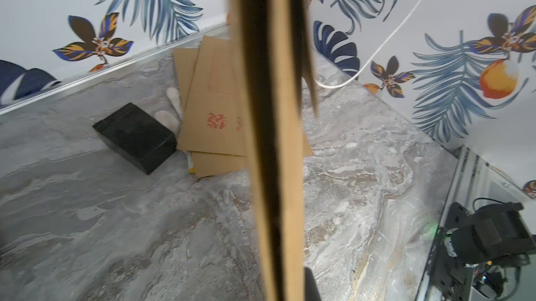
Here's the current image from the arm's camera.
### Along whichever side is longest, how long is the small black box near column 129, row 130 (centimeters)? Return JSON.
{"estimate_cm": 11.5}

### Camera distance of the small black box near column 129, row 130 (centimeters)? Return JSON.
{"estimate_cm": 38.3}

